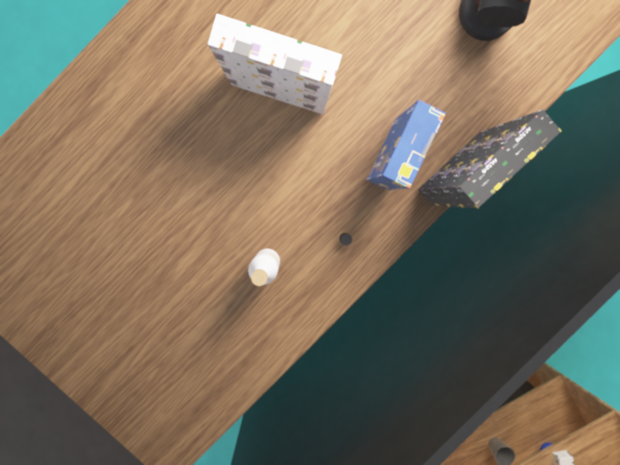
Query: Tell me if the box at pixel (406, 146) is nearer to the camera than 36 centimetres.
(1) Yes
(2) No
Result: 2
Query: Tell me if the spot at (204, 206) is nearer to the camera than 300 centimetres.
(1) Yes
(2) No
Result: 1
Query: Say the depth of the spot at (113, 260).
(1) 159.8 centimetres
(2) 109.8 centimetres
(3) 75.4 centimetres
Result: 2
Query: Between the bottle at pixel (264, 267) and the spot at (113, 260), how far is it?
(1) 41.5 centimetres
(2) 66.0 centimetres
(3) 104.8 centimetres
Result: 1
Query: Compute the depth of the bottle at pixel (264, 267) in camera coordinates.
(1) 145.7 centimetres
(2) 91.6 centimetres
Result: 2
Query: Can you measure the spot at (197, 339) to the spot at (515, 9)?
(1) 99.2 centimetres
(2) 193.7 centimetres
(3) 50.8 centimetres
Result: 1
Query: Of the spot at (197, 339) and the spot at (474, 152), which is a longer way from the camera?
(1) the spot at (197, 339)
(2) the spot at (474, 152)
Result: 1
